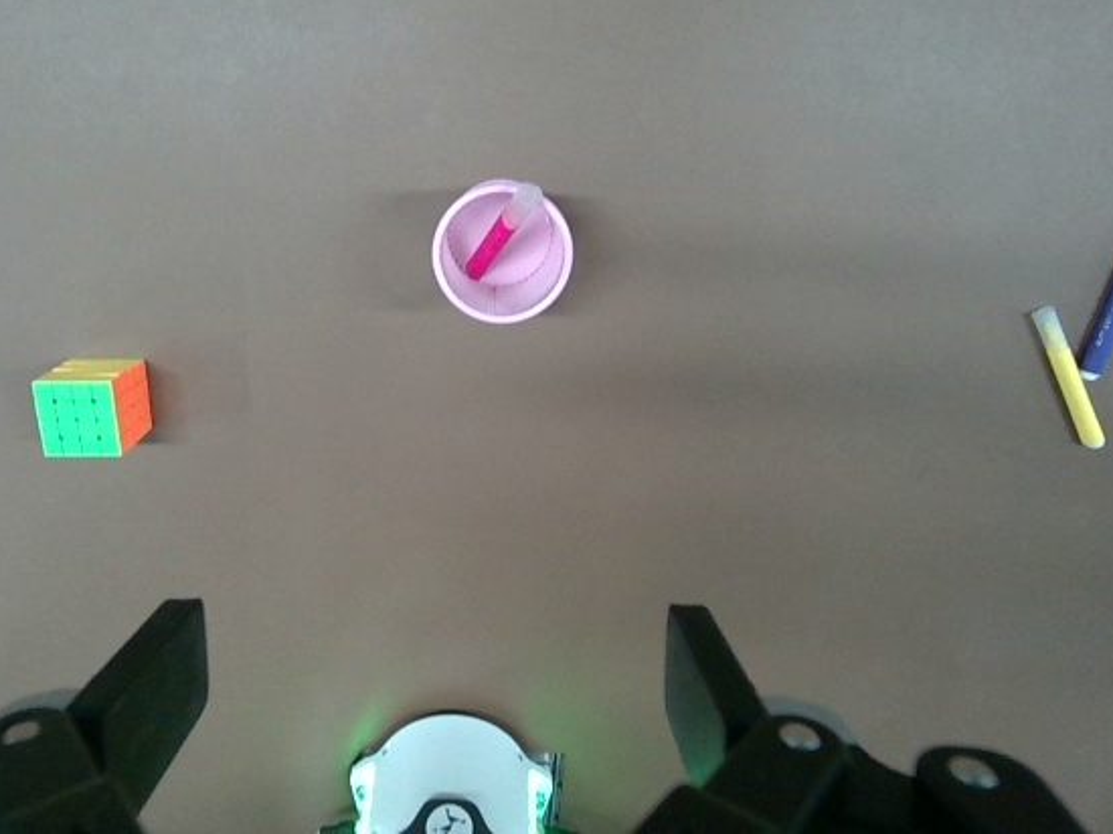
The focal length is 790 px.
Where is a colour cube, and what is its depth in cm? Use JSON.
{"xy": [96, 399], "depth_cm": 56.8}
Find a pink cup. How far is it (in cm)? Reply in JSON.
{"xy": [504, 296], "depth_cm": 56.9}
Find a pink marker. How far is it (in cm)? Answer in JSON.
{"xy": [527, 197], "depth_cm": 48.8}
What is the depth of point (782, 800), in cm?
9.1
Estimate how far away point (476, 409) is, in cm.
63.5
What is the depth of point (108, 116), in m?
0.57
